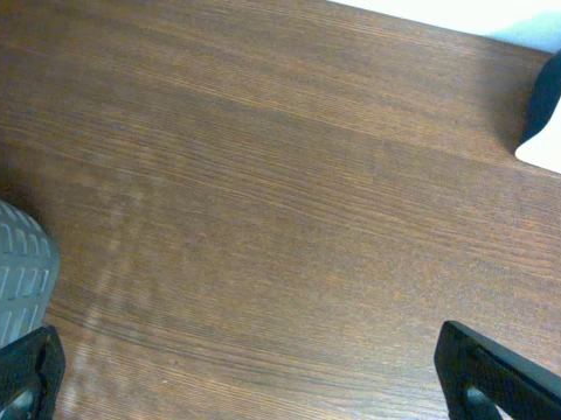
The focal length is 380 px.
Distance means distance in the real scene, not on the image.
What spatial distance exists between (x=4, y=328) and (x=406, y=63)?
1.525 ft

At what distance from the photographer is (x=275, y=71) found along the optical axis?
426 millimetres

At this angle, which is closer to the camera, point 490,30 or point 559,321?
point 559,321

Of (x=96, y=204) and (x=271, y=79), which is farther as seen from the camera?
(x=271, y=79)

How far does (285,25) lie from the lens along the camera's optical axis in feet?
1.437

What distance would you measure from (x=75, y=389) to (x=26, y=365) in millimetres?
331

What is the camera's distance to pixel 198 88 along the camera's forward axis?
0.416 m

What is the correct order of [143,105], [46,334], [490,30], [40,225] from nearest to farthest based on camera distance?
[46,334] → [40,225] → [143,105] → [490,30]

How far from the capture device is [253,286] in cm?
37.9

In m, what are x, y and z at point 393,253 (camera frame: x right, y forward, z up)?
(0.114, 0.396, -0.045)

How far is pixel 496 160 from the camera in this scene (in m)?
0.424

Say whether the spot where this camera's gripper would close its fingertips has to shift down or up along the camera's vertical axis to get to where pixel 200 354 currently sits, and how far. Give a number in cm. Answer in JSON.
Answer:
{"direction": "down", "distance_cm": 10.6}

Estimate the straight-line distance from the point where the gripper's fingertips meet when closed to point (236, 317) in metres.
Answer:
0.288

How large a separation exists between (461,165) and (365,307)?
0.185 metres

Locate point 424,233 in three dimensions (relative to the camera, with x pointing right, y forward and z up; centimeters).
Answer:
(14.8, 40.2, -2.5)

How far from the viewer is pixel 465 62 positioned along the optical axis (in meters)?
0.444

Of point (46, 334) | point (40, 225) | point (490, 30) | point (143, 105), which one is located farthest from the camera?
point (490, 30)

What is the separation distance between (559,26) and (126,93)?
18.30 inches

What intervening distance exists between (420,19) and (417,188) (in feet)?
0.663

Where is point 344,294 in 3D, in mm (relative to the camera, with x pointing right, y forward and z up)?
(63, 384, -85)

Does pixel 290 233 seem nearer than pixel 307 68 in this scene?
Yes

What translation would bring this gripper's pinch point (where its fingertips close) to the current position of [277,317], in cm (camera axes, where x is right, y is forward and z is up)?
(0.5, 28.0, -7.3)

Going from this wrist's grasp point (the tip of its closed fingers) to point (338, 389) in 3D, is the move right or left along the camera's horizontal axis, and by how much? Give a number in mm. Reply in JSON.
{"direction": "right", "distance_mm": 63}

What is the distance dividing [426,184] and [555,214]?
0.139m

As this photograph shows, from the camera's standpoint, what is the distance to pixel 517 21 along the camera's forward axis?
423 mm

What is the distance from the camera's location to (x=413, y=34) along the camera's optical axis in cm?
44.6

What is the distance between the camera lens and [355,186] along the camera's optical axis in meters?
0.407
